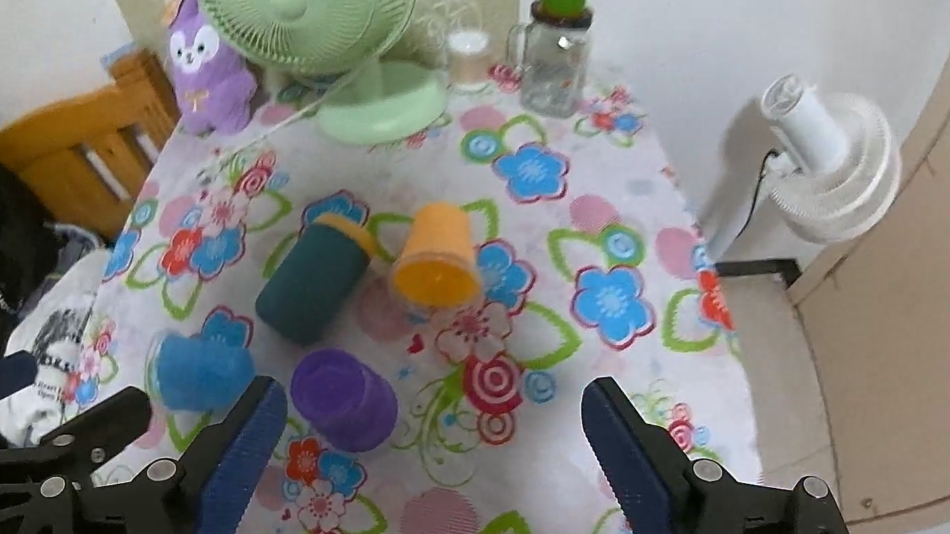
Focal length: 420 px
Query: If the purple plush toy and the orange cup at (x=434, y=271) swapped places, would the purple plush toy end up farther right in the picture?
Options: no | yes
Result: yes
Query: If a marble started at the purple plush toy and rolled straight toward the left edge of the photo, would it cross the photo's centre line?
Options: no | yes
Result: no
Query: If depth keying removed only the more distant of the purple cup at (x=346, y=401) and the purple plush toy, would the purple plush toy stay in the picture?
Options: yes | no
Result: no
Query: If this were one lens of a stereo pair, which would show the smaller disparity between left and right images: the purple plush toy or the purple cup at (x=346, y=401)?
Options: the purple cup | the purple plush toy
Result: the purple plush toy
